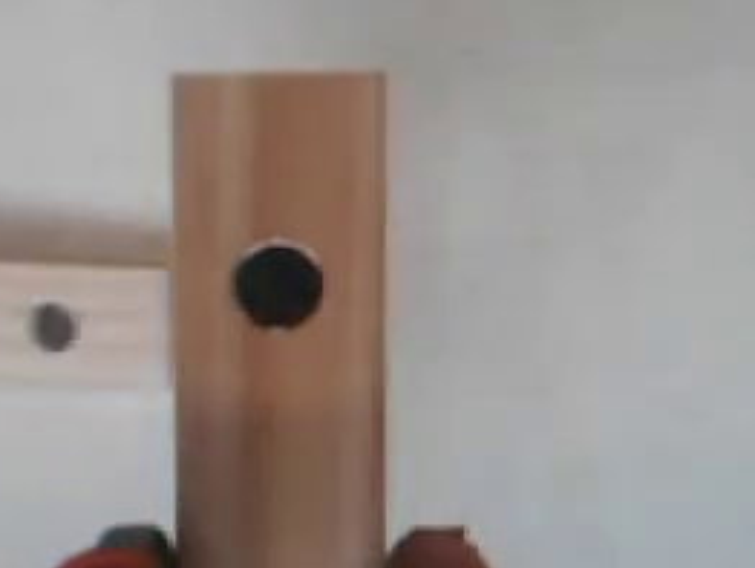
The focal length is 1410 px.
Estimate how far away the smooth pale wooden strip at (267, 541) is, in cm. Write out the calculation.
Actual span ≈ 1.5 cm
Endpoints: (179, 541), (381, 542)
Span in the image = sqrt((381 - 179)^2 + (542 - 541)^2) = 202 px
Distance = focal length * actual span / span in the image = 1410 * 1.5 / 202 = 10.5 cm
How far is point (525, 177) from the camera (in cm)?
19.3
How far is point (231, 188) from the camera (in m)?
0.102
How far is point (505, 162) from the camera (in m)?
0.194
